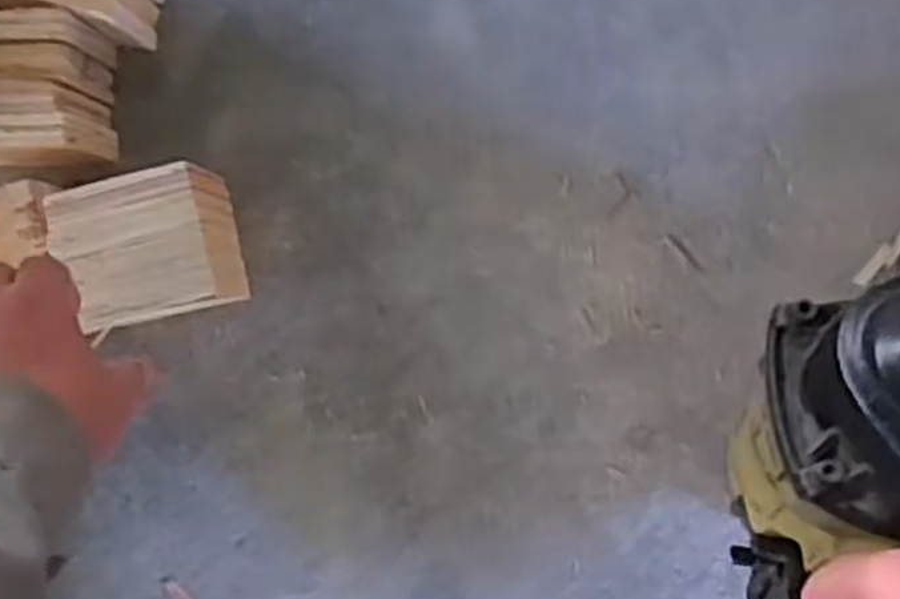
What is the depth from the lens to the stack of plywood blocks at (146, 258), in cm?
62.0
